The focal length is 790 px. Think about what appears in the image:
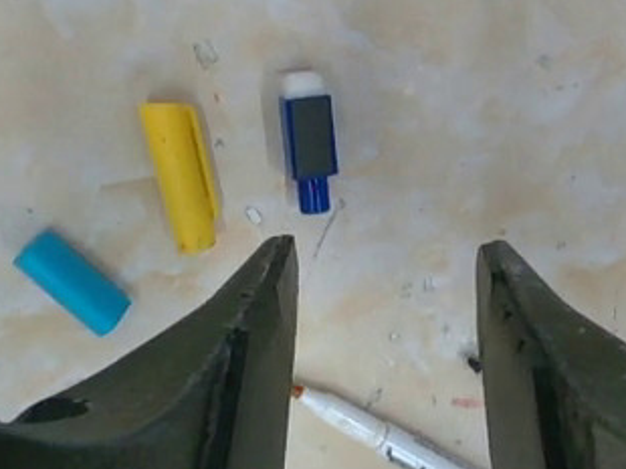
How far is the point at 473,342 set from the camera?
0.252m

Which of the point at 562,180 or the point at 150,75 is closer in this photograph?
the point at 150,75

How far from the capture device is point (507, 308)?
0.354ft

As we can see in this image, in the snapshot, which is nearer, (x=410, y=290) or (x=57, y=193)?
(x=57, y=193)

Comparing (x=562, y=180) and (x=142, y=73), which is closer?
(x=142, y=73)

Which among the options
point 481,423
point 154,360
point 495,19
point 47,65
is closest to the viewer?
point 154,360

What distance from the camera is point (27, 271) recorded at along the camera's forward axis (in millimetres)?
211

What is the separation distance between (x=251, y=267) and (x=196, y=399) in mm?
53

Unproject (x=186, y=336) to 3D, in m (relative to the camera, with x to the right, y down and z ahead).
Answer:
(-0.015, 0.012, 0.101)

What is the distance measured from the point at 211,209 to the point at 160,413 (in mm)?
147

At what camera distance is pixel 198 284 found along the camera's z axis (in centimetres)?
23.0

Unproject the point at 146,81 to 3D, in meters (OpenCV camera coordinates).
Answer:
(-0.045, -0.041, 0.215)

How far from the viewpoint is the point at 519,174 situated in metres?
0.244

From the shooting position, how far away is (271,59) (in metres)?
0.221

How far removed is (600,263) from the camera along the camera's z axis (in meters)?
0.256

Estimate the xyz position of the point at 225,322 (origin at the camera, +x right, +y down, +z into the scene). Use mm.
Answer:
(-11, 11, 105)

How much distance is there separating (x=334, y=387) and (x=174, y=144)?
89mm

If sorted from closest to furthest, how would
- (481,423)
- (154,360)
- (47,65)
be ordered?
(154,360) → (47,65) → (481,423)

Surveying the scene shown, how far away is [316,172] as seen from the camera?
0.217 meters

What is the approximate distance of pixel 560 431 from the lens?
0.076m

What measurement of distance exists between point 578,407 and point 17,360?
0.183m

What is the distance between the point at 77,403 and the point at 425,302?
0.174 metres

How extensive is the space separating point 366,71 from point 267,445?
0.138 m
